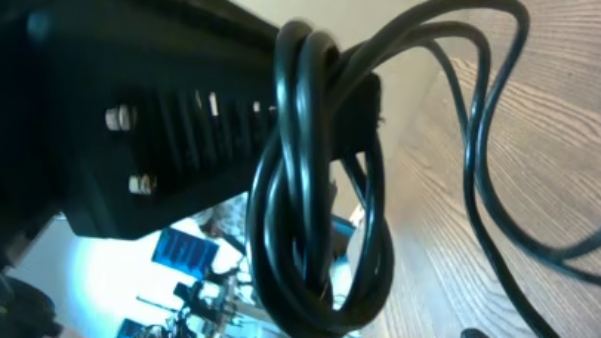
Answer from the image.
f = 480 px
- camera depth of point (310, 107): 3.8 inches
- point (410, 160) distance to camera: 32.6 inches
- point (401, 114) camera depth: 35.8 inches
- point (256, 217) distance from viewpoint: 3.9 inches
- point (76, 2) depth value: 4.4 inches
